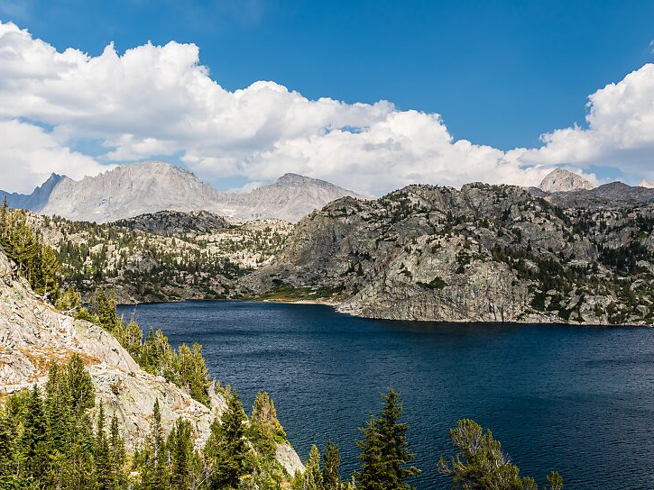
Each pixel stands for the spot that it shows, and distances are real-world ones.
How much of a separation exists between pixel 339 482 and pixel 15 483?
124ft

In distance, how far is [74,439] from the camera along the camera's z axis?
215ft

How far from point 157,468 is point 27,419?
62.1ft

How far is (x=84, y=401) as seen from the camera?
7130 centimetres

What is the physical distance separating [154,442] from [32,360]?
23873 millimetres

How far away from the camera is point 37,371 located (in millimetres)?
76591

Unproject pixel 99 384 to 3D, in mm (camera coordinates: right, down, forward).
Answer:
(-35095, 21492, 77361)

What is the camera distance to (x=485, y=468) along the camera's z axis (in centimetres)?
7347

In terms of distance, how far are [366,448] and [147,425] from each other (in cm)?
3889

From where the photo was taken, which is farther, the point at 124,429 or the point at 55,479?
the point at 124,429

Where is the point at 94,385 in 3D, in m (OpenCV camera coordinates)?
(-35.26, 21.37, 75.92)

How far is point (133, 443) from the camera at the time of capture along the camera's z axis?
241 feet

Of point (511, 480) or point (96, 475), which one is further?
point (511, 480)

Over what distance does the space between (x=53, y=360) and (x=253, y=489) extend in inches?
1501

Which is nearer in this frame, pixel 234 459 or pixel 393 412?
pixel 393 412

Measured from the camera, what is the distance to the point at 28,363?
76.8 meters

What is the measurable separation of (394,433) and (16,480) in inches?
1755

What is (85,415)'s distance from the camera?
69.2m

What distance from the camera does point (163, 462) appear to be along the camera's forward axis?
63797 mm

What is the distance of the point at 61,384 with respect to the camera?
70.8 meters

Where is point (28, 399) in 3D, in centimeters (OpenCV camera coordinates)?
(-4046, 2094, 6795)
